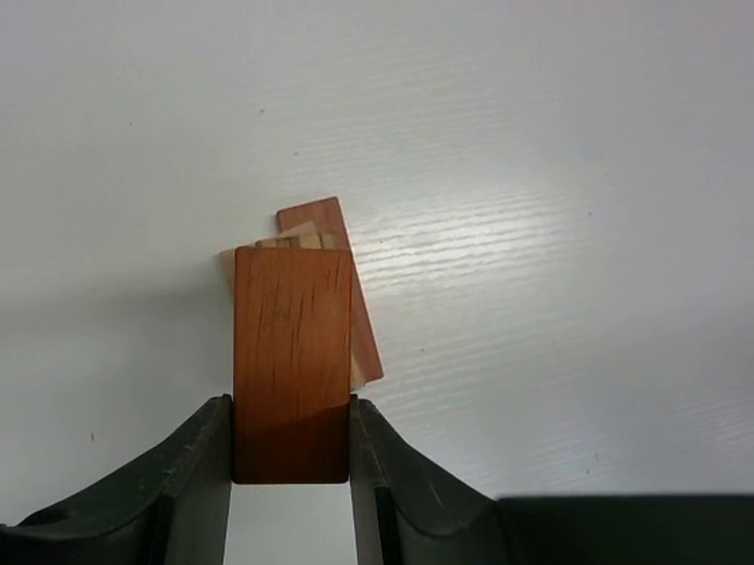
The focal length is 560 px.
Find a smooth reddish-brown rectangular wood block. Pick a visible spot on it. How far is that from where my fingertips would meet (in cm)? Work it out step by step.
Where the fingertips would meet: at (290, 411), depth ≈ 14.9 cm
Smooth reddish-brown rectangular wood block: at (292, 292), depth ≈ 13.9 cm
Ahead = object depth - fingertip depth = 13.9 - 14.9 = -1.0 cm
Right of the fingertips ≈ 0.1 cm
Down from the fingertips ≈ -3.1 cm
Straight-line distance = √(ahead² + right² + down²) = √((-1.0)² + 0.1² + (-3.1)²) = 3.3 cm
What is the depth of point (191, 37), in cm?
26.1
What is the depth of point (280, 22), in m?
0.264
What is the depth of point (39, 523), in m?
0.070
